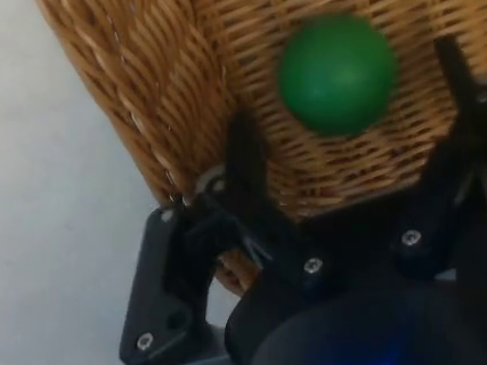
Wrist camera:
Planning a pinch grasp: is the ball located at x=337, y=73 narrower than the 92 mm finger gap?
yes
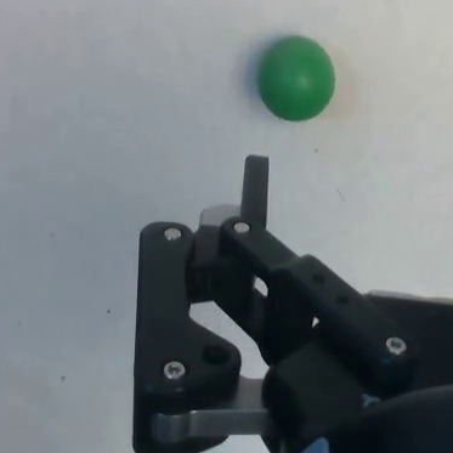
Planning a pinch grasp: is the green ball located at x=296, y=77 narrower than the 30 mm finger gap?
no
